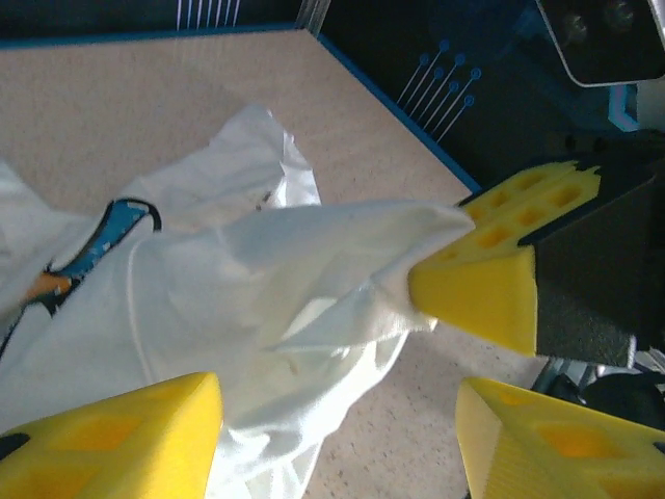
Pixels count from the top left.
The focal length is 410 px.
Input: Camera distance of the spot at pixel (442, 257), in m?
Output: 0.125m
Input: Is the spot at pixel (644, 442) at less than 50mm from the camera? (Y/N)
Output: N
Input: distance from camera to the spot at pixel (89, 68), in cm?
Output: 51.3cm
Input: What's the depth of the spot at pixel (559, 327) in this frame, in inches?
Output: 4.4in
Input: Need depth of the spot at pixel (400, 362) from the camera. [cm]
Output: 44.1cm
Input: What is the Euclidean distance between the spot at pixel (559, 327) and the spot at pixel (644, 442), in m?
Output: 0.053m
